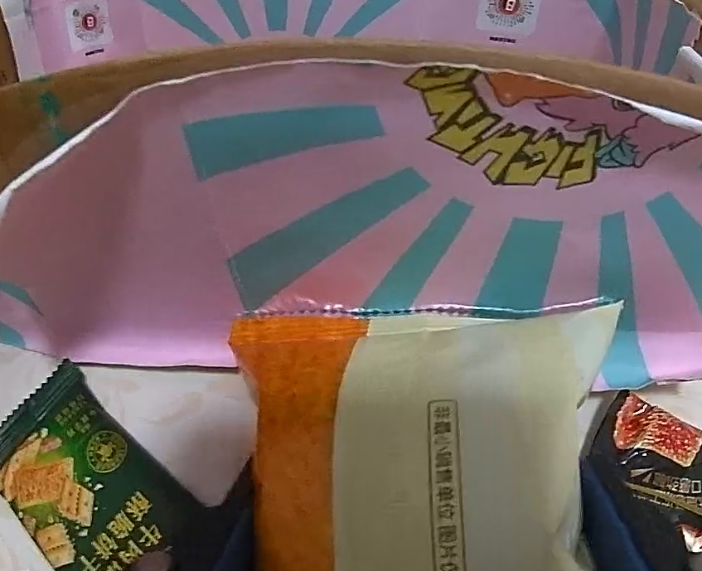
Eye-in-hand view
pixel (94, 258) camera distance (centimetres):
12.3
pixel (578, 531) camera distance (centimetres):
7.9
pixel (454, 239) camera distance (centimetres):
11.4
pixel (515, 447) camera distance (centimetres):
8.1
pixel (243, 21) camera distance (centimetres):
23.2
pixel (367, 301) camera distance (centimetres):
13.4
